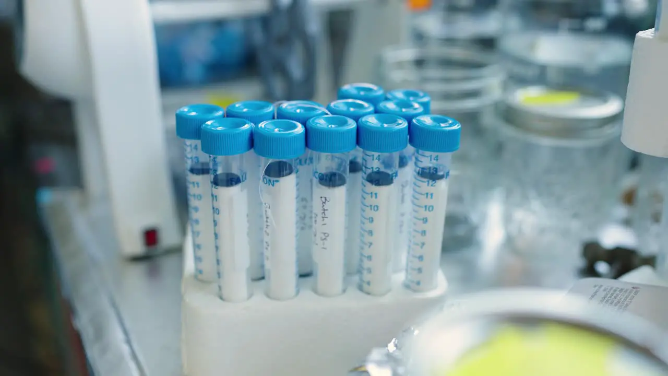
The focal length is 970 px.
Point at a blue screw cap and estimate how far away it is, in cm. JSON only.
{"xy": [279, 139], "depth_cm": 43.2}
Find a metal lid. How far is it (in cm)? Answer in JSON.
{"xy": [560, 110], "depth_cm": 55.6}
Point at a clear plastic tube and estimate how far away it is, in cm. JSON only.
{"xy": [303, 178], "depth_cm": 46.9}
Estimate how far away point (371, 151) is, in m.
0.445
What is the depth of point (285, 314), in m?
0.460
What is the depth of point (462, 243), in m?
0.605
